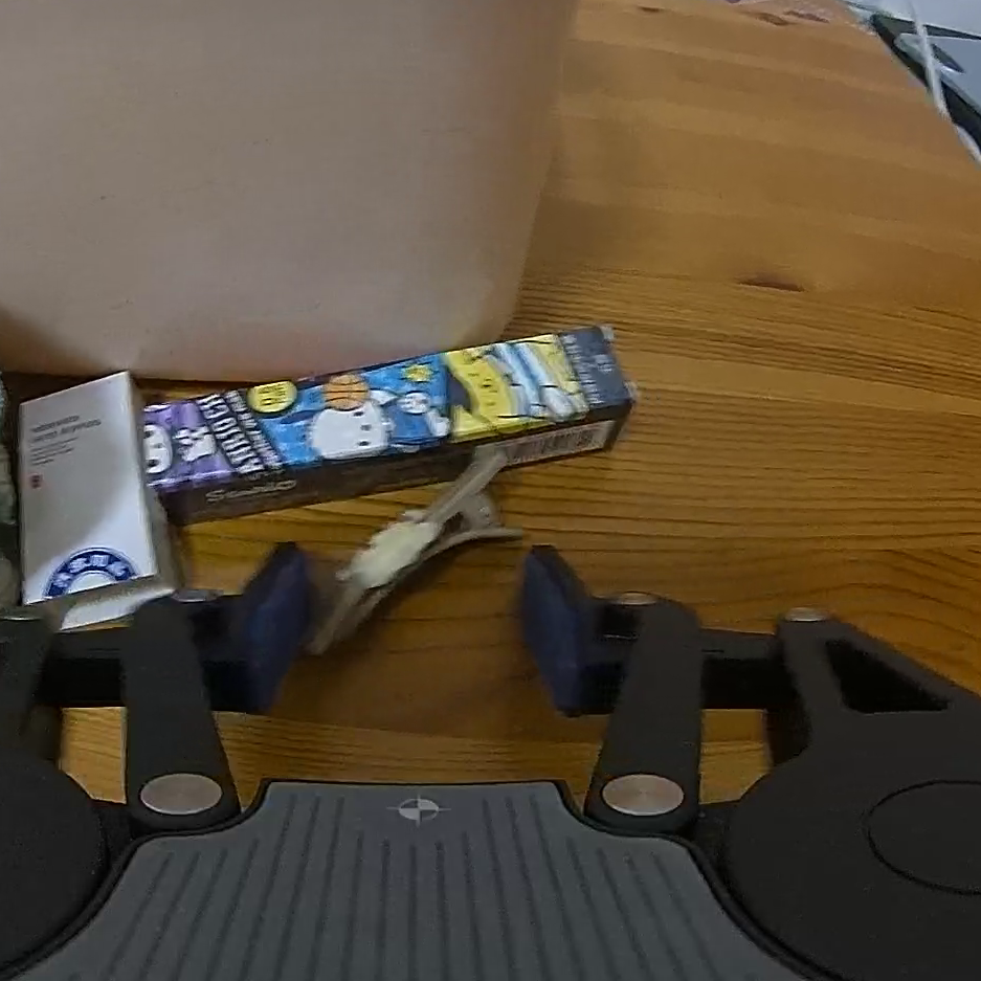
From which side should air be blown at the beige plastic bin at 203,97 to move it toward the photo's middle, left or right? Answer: left
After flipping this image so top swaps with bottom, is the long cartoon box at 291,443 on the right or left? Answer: left
